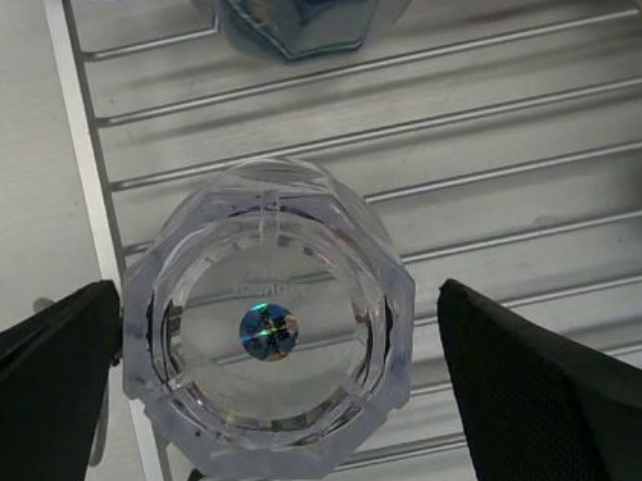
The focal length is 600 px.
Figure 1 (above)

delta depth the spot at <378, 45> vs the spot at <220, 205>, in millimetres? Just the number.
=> 126
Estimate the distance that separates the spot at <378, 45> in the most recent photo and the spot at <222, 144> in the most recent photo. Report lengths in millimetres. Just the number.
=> 79
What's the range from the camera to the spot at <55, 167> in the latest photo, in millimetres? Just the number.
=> 253
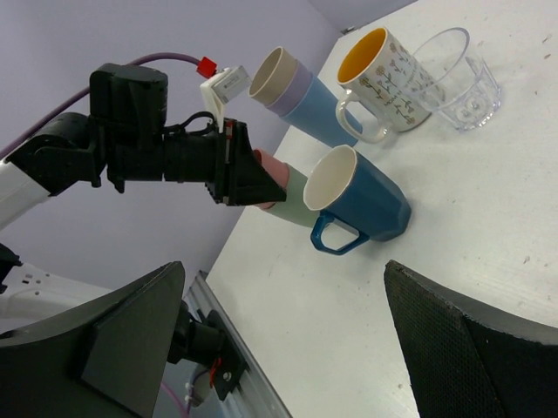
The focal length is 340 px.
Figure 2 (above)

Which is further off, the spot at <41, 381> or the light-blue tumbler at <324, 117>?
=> light-blue tumbler at <324, 117>
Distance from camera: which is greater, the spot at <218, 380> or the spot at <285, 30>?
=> spot at <285, 30>
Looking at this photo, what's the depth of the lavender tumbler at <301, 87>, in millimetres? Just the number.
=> 501
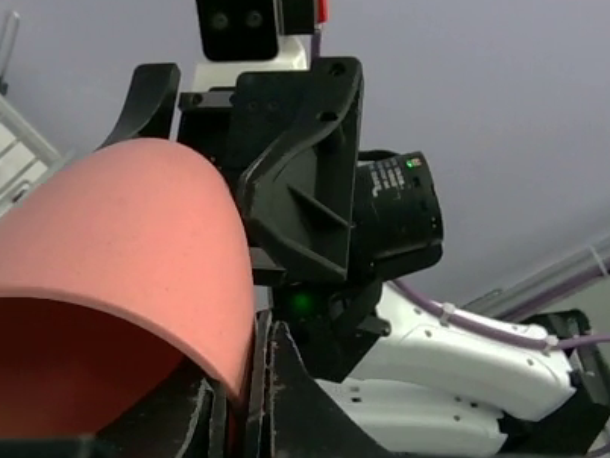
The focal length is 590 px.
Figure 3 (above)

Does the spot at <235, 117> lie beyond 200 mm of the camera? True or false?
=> true
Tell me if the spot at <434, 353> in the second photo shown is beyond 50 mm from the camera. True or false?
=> true
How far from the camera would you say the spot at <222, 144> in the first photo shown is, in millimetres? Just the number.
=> 256
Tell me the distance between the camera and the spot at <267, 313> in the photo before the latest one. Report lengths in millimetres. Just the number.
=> 555
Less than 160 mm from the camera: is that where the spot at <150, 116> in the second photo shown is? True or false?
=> false
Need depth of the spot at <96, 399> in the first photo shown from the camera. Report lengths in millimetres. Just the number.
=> 151
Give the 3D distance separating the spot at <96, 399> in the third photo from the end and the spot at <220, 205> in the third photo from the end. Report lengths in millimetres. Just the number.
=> 64
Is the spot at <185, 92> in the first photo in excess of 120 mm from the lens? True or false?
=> true
